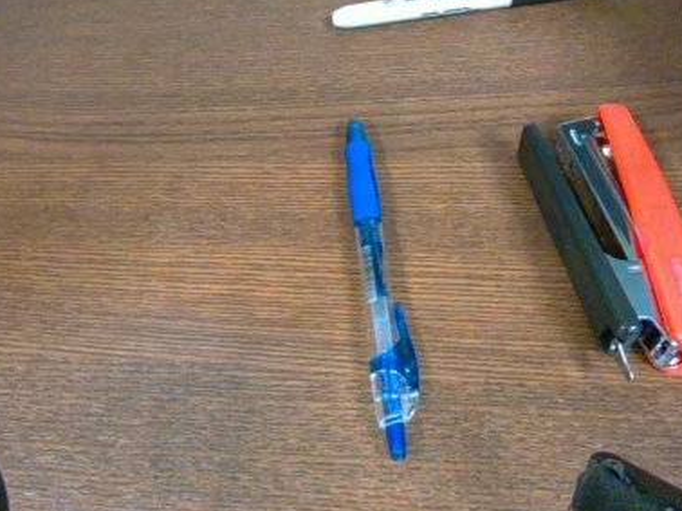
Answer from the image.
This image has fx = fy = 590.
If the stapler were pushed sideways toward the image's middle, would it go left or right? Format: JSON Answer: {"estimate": "left"}
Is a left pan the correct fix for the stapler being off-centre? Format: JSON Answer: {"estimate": "no"}
